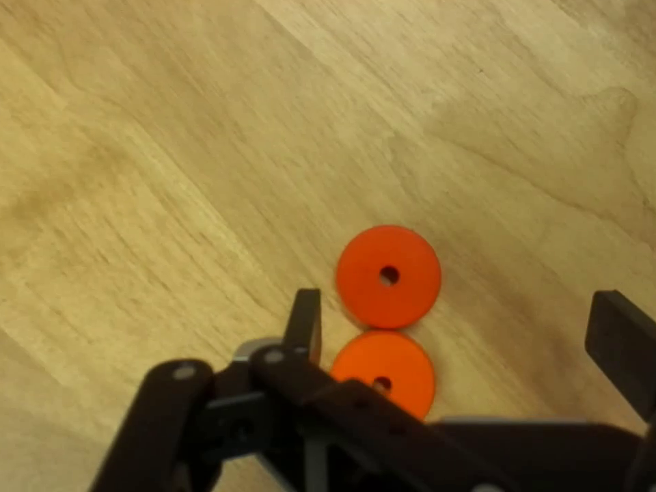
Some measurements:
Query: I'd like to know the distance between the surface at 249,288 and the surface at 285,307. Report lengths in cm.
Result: 1.5
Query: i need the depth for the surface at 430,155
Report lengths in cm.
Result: 18.5
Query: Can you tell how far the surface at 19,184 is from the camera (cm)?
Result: 19.3
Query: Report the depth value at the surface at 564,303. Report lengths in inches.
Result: 7.1
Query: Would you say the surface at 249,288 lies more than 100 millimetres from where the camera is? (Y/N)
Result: Y
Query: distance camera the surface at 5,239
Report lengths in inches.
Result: 7.6
